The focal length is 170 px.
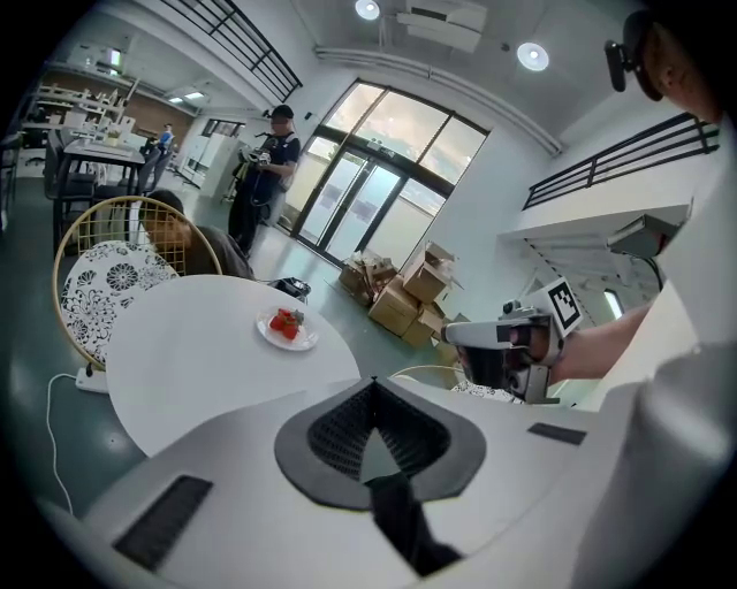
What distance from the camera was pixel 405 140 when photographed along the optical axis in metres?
2.911

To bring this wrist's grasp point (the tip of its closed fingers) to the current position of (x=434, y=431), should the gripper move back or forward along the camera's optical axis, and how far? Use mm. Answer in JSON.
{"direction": "back", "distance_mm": 51}

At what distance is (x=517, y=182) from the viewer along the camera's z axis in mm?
2457

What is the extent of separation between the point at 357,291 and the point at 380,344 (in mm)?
986

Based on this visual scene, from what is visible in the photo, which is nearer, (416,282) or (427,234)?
(416,282)

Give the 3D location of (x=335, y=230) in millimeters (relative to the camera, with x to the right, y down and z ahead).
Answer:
(-733, -1326, 3503)

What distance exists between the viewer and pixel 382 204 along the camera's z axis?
3282 mm

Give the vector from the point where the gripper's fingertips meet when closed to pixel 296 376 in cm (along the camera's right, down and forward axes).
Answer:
(-14.9, 10.5, 18.8)

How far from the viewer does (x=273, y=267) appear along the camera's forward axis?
2.074m

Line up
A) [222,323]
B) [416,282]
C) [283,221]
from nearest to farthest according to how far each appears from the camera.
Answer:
[222,323], [416,282], [283,221]

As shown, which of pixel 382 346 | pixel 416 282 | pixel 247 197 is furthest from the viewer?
pixel 416 282

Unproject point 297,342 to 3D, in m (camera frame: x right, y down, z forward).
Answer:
(-0.168, 0.112, 0.376)

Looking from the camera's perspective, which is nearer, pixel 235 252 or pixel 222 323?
pixel 222 323

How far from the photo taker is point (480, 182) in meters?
2.640

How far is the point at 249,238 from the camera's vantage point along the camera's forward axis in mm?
1548

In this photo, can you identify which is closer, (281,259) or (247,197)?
(247,197)

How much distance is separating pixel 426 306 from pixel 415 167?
2828mm

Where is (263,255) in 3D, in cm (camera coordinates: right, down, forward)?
(-148.4, -52.1, 216.0)

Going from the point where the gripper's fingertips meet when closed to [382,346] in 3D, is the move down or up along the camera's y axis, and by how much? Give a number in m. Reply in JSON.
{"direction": "down", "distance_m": 0.571}

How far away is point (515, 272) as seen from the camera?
283.8cm

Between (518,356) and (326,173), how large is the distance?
425.5cm

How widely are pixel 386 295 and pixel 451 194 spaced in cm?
232.9

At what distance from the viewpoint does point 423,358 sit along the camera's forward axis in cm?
229.7

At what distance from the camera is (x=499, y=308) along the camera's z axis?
9.969 feet

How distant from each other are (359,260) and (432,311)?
1.428m

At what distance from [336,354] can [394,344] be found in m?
1.864

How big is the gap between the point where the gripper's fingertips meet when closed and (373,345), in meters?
1.866
